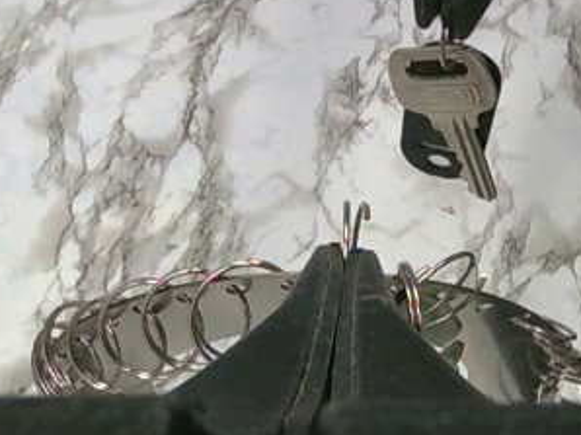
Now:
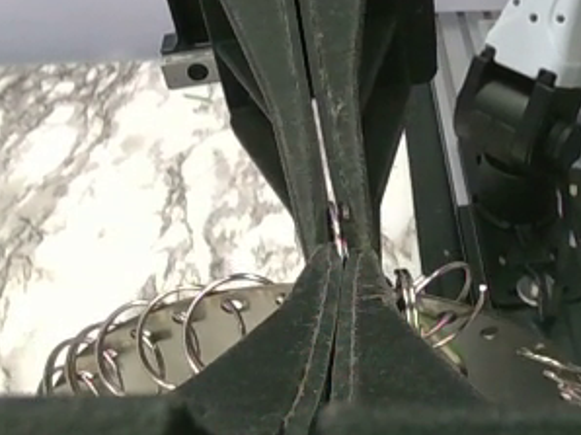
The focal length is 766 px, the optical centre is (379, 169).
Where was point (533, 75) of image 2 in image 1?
out of view
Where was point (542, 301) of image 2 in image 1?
out of view
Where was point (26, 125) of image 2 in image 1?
out of view
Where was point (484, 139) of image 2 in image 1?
out of view
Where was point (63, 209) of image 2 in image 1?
out of view
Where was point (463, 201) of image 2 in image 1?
out of view
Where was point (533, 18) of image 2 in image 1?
out of view
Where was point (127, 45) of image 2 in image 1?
out of view
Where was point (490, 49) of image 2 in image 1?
out of view
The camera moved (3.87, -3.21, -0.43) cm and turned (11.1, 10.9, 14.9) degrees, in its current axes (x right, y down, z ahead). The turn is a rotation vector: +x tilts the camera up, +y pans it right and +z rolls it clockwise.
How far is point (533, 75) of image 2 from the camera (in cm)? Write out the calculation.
Same point in image 1: out of view, so can't triangulate
Depth ≈ 51.6 cm
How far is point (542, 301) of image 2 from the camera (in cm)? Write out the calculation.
Same point in image 1: out of view, so can't triangulate
Depth ≈ 55.1 cm
